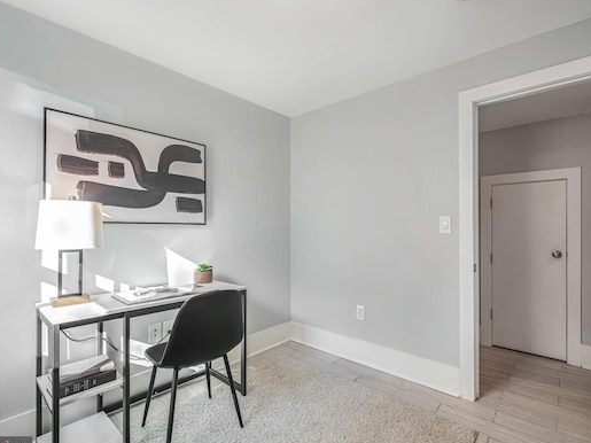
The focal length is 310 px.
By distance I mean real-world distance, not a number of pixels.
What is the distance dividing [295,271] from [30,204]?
213cm

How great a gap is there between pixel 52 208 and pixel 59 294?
0.48m

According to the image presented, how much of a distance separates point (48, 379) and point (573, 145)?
419 cm

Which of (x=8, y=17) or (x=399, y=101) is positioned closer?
(x=8, y=17)

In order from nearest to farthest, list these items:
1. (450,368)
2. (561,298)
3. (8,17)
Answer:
(8,17)
(450,368)
(561,298)

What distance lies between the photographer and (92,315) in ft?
5.24

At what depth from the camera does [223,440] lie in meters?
1.74

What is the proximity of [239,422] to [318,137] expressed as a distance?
241 centimetres

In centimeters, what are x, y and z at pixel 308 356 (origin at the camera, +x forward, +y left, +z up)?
(282, -13, -123)

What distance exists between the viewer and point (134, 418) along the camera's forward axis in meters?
1.98

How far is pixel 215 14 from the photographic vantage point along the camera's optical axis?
174cm

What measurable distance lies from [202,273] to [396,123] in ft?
6.35

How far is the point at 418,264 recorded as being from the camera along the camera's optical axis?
2335 millimetres

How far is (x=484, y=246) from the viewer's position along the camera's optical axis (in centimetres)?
314

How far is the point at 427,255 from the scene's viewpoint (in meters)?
2.28

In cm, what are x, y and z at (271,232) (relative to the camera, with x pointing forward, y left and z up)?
(310, 22, -11)

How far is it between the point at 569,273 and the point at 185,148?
3496 mm

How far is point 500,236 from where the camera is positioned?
3027 mm

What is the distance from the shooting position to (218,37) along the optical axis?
1.96m

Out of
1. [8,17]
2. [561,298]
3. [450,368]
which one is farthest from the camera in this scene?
[561,298]

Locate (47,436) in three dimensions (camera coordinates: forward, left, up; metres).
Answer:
(1.75, 1.29, -1.13)

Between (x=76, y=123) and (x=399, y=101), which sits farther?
(x=399, y=101)
